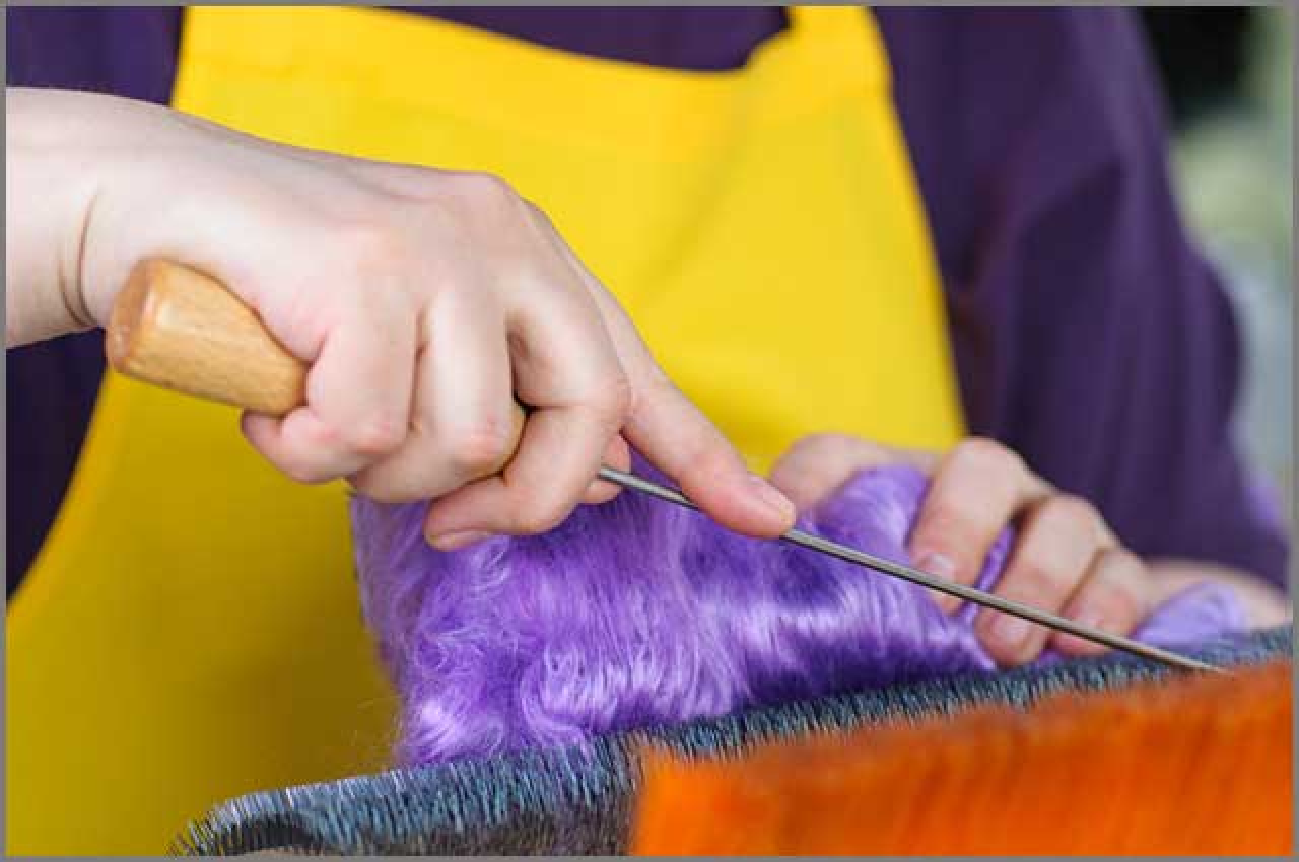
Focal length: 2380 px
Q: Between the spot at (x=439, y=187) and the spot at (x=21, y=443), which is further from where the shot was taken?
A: spot at (x=21, y=443)
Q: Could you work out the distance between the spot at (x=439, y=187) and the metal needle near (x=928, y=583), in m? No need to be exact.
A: 0.16
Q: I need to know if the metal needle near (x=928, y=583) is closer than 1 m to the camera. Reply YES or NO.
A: YES
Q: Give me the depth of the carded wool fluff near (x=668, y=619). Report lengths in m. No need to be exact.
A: 0.60
